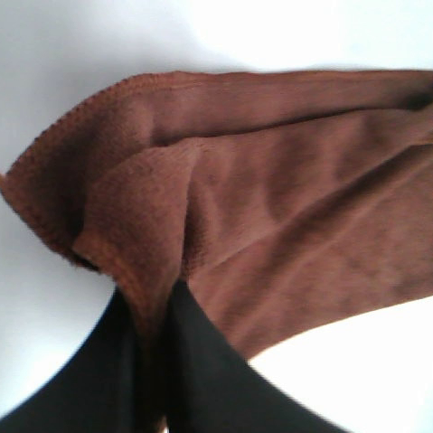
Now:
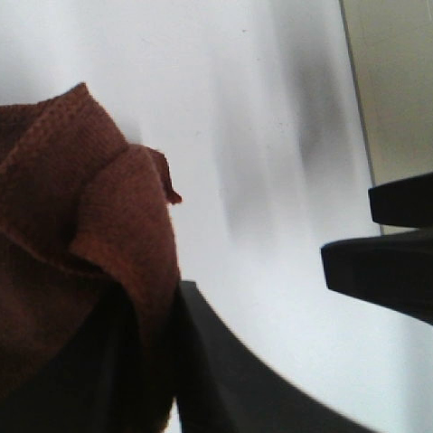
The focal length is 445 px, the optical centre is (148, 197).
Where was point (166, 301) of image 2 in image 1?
on the gripper
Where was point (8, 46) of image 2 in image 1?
out of view
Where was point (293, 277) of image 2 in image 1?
out of view
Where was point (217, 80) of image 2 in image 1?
out of view
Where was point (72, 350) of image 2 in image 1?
on the gripper
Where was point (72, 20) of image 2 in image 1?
out of view
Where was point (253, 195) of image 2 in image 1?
out of view
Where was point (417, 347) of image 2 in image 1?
out of view
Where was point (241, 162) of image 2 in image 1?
out of view
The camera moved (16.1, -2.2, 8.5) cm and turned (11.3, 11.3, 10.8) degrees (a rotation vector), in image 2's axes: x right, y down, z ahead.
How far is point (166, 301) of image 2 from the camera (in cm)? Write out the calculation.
Match in image 1: it moves with the camera, so can't triangulate
Depth ~ 9.9 cm
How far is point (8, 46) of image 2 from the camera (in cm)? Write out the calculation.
Match in image 1: out of view, so can't triangulate
Depth ~ 21.5 cm
